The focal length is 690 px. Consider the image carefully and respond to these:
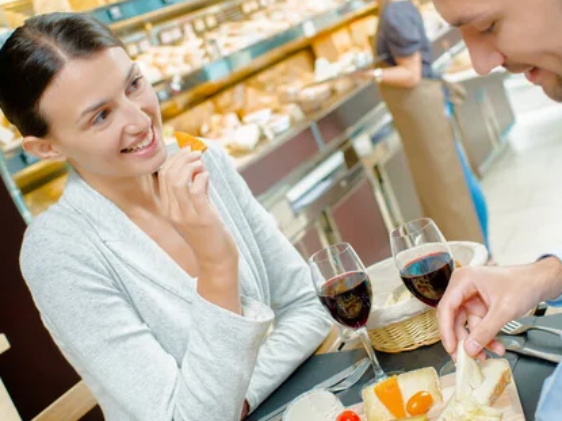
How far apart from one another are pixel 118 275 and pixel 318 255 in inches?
20.2

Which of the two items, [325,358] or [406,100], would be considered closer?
[325,358]

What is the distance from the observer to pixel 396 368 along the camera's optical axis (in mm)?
1243

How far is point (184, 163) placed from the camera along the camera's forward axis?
1.40 m

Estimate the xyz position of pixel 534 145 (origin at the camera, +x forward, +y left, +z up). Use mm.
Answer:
(5887, -2171, 557)

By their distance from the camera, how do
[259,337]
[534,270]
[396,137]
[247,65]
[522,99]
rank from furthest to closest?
[522,99]
[396,137]
[247,65]
[259,337]
[534,270]

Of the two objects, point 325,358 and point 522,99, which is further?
point 522,99

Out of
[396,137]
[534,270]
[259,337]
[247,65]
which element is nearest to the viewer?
[534,270]

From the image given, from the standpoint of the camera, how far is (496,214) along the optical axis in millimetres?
4703

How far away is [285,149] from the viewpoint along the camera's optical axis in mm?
3576

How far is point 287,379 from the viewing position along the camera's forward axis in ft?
4.77

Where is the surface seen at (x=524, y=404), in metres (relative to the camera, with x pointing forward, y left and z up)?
(0.98, -0.35, -0.27)

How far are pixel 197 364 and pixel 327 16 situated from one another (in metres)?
3.48

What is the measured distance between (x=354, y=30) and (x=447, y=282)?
4190 millimetres

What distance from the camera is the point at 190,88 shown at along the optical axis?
3346 mm

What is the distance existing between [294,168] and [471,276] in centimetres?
253

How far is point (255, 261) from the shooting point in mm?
1757

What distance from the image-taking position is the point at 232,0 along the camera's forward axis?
412 cm

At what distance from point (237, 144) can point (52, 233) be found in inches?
83.8

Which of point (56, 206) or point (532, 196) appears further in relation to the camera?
point (532, 196)

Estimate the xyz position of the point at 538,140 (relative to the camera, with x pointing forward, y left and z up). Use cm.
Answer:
(598, -224, 61)

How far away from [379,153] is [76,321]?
310cm

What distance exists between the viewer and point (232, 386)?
130cm
